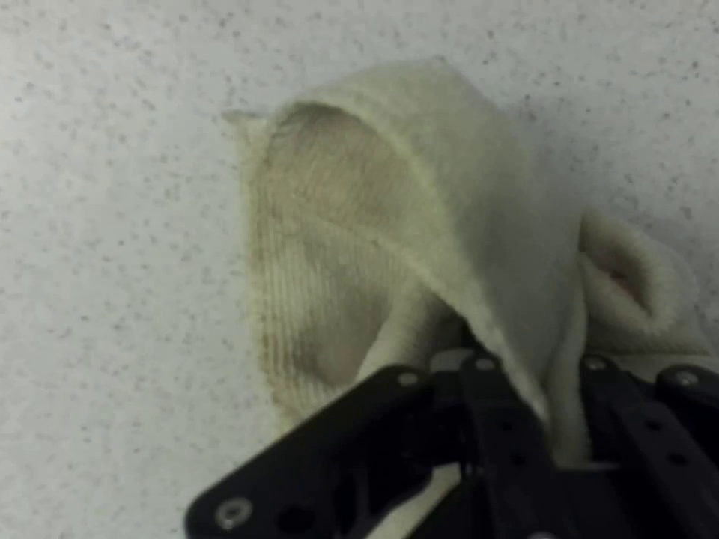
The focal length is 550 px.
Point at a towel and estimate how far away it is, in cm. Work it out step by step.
Location: (382, 279)
Edge pixels: (254, 340), (617, 219)
Span in the image = sqrt((617 - 254)**2 + (340 - 219)**2) = 383 px
Physical span ~ 11.4 cm
Depth = focal length * physical span / span in the image = 550 * 11.4 / 383 = 16.4 cm
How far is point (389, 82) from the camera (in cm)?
13.7
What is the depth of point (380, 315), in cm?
16.2
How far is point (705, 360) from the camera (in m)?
0.15
